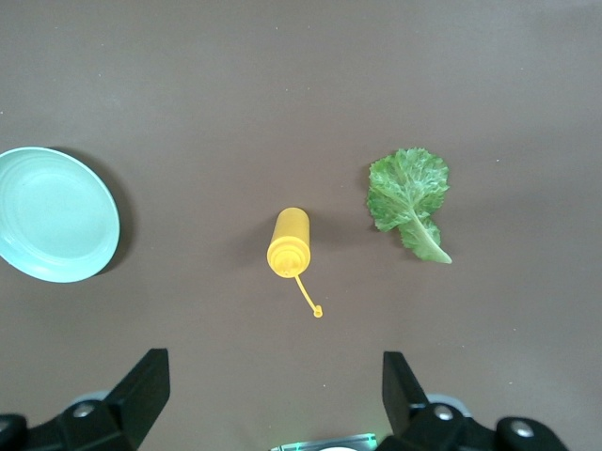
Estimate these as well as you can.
what's the x/y/z offset of the yellow squeeze bottle from the fingertips in metres? camera axes: x right, y down, z forward -> [-0.004, -0.029, 0.221]
Give the green lettuce leaf's coordinates in the camera frame, in metres, with axes x right, y down, z forward. -> [0.142, -0.065, 0.492]
